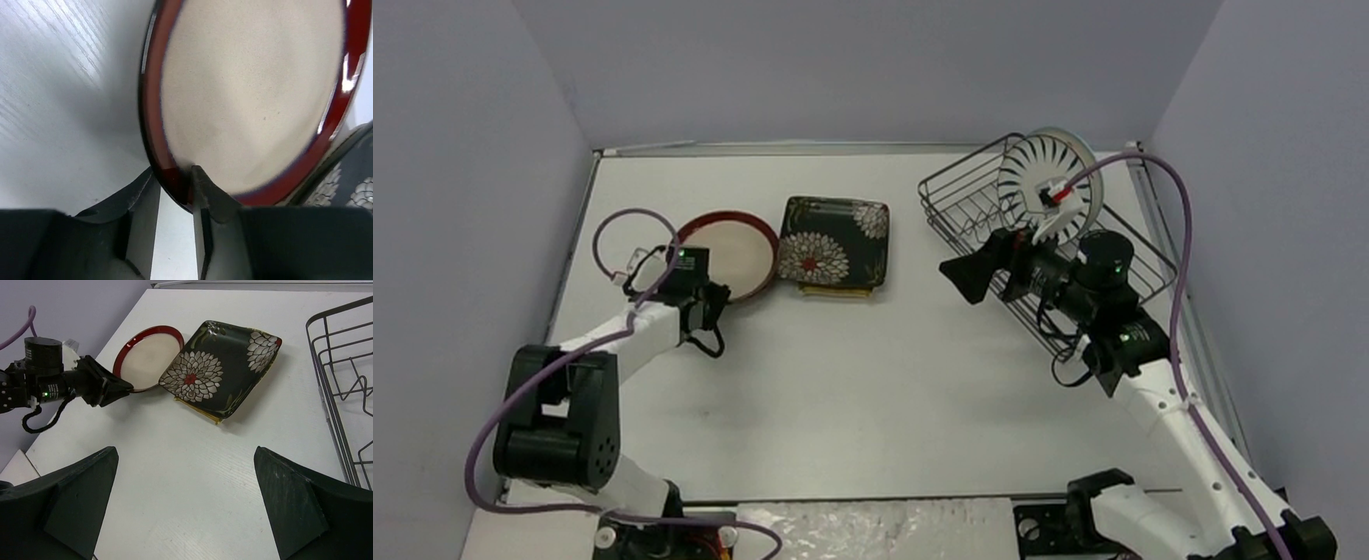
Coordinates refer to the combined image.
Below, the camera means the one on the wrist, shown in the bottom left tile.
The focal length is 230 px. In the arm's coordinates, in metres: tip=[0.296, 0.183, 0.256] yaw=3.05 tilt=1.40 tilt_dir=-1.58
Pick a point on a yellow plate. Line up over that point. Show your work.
Yellow plate: at (198, 411)
Where the gripper would land: (259, 508)
Gap right in the image ~ -0.081 m
Gap up in the image ~ 0.178 m
Image right, in the arm's axes = (cos(yaw), sin(yaw)) = (cos(3.05), sin(3.05)) = (-0.996, 0.091)
Image up, in the arm's axes = (-sin(yaw), cos(yaw)) = (-0.091, -0.996)
Move = gap right * image right + gap up * image up = -0.081 * (-0.996, 0.091) + 0.178 * (-0.091, -0.996) = (0.064, -0.185) m
Goal = tip + move = (0.296, 0.183) + (0.064, -0.185) = (0.360, -0.002) m
Distance to move = sqrt(0.064**2 + (-0.185)**2) = 0.196 m
Lined up to begin with (within 0.02 m)? 0.196 >= 0.02, so no
